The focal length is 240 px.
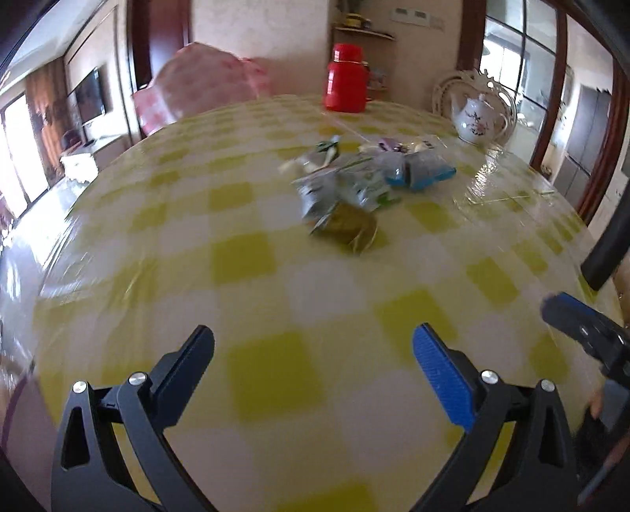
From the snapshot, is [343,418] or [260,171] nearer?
[343,418]

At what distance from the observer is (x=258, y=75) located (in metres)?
1.094

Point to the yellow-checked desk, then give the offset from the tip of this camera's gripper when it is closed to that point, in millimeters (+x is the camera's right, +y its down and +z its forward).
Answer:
(252,256), offset (-56, -37, 84)

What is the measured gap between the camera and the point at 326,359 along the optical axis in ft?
0.500

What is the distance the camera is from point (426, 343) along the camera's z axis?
0.312 feet

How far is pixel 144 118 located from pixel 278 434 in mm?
1332

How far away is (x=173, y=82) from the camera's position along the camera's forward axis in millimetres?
783

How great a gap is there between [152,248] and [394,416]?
0.266 m

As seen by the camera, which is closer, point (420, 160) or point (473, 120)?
point (420, 160)

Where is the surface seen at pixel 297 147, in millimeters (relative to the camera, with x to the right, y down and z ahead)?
(-30, -200, 405)

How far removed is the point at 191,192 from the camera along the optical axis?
0.967 ft

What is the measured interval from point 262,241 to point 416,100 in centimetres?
155.9

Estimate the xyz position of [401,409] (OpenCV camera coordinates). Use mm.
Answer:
(56, 96, 127)

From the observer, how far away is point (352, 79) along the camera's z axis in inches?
22.91

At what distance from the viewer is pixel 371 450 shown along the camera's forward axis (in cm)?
10.9

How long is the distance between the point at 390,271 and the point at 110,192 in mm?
469

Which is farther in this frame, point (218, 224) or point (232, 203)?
point (232, 203)

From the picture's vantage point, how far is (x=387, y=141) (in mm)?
328
